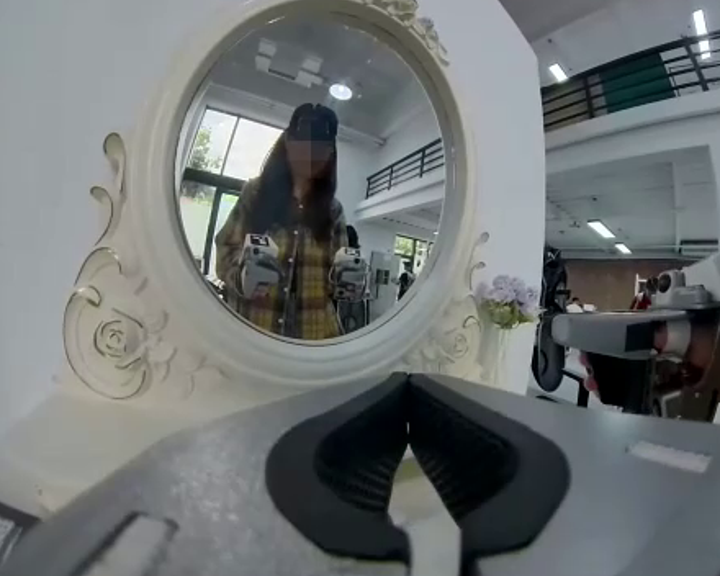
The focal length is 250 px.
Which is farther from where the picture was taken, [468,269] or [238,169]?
[468,269]

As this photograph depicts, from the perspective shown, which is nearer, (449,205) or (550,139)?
(449,205)

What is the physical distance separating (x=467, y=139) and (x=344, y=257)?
327 mm

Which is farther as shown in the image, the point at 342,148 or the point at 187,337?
the point at 342,148

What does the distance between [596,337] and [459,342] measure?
316mm

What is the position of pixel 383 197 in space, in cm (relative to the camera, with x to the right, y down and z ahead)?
(3.8, -15.5, 40.0)

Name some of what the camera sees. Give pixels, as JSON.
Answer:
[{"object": "oval mirror", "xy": [310, 171]}]

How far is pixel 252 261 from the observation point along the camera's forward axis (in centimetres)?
33.2

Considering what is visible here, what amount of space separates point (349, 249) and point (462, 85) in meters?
0.441

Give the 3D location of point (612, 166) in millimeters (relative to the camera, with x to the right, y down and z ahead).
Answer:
(2471, -1154, 1453)

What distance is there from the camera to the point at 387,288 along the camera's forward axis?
0.412 metres

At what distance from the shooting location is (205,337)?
0.911 feet

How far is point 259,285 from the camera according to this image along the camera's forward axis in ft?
1.107

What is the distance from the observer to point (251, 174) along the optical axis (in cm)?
31.6

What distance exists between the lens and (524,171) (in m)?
0.537

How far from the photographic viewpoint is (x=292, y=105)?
1.050ft

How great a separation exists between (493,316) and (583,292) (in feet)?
19.100

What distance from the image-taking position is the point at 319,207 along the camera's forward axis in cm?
36.2
